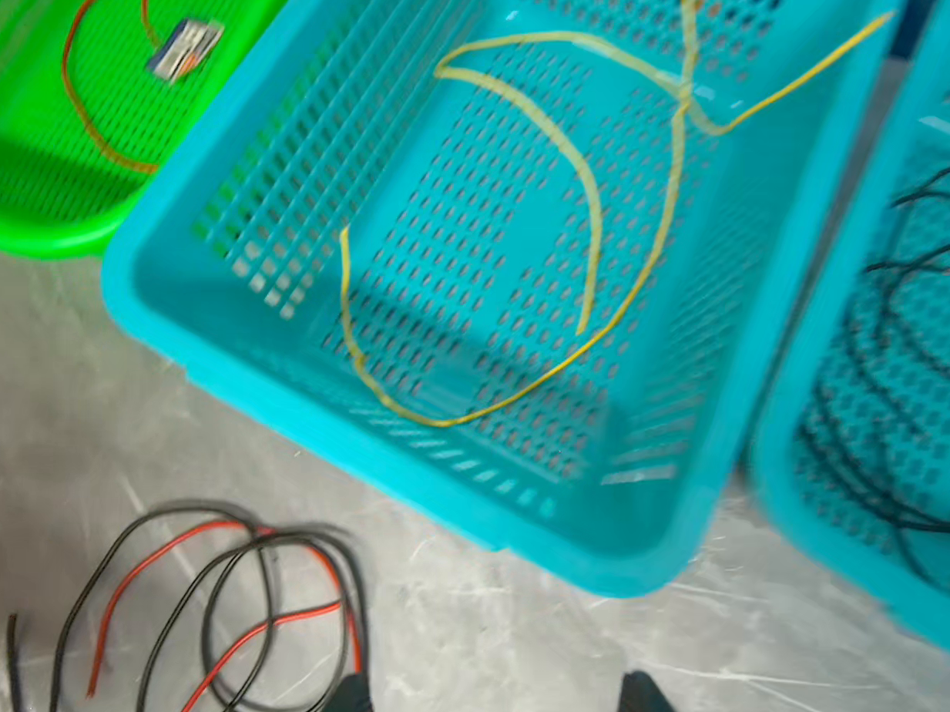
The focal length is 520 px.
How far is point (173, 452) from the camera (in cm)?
30.8
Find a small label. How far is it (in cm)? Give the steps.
Location: (195, 37)
Edge pixels: (161, 80), (206, 22)
Size in pixels = sqrt((206 - 161)^2 + (80 - 22)^2) = 73 px
Real size: about 5.5 cm
Distance from the camera = focal length * real size / size in pixels = 520 * 5.5 / 73 = 39.2 cm
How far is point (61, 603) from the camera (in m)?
0.287
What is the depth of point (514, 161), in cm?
35.1
